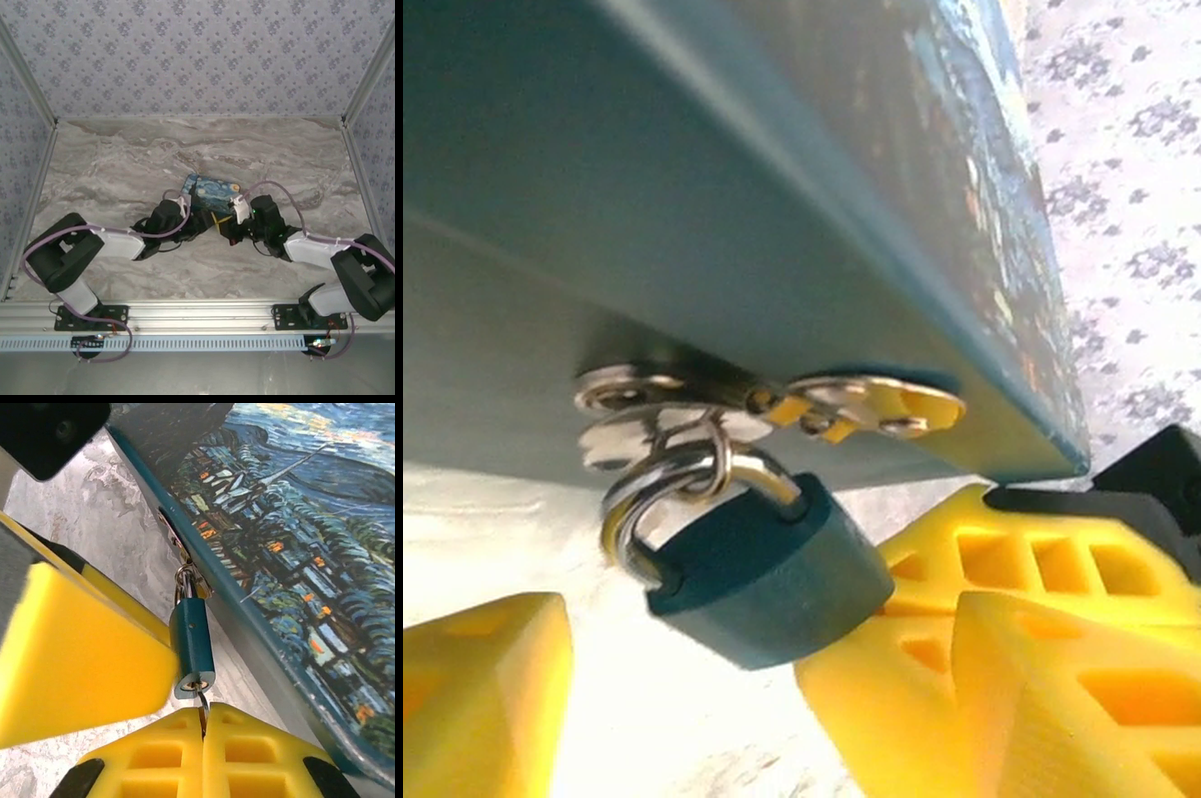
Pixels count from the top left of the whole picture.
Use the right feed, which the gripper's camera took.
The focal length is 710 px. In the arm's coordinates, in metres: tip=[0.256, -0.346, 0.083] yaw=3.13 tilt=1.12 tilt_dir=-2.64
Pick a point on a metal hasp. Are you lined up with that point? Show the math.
Metal hasp: at (869, 404)
Going straight down, the gripper lands at: (760, 631)
Gap right in the picture ~ -0.007 m, ignoring height (the point only appears right of the landing spot because of the viewpoint)
Gap up in the picture ~ 0.031 m
Picture right, in the arm's axes = (cos(yaw), sin(yaw)) = (cos(3.13), sin(3.13)) = (-1.000, 0.012)
Picture up, in the arm's axes = (-sin(yaw), cos(yaw)) = (-0.012, -1.000)
Move = gap right * picture right + gap up * picture up = -0.007 * (-1.000, 0.012) + 0.031 * (-0.012, -1.000) = (0.007, -0.031) m
Goal = tip + move = (0.256, -0.346) + (0.007, -0.031) = (0.263, -0.377) m
Length of the move = sqrt(0.007**2 + (-0.031)**2) = 0.032 m
Lined up (within 0.02 m)? 0.032 >= 0.02, so no
